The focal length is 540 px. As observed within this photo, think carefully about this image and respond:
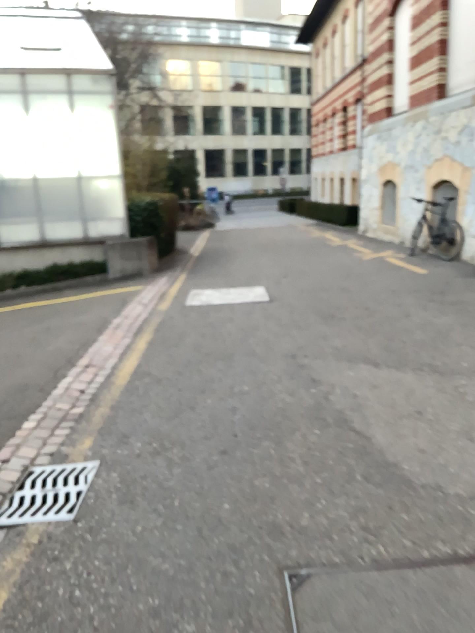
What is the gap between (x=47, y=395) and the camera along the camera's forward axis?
3902mm

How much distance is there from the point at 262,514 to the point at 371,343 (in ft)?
8.75

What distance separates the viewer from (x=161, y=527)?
2.28m

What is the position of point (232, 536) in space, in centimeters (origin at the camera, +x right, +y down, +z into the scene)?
(-2, 93, 218)

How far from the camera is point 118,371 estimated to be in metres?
4.35

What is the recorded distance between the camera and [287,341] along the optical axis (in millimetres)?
4934

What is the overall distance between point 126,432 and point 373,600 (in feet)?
5.97

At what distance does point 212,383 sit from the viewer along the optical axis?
4.00 m

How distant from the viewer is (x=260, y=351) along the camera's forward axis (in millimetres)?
4699

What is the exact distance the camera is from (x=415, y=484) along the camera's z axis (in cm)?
250

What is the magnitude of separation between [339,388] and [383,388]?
30cm

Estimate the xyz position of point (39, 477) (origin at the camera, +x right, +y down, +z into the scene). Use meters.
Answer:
(-1.01, 0.86, 2.76)

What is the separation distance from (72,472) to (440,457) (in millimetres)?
1897

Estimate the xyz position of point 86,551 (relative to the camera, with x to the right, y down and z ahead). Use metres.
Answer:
(-0.60, 0.97, 2.15)

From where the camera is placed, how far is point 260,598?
183 centimetres

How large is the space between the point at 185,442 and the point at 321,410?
0.90 meters

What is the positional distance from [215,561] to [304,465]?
2.73ft

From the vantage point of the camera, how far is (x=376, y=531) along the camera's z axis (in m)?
2.18
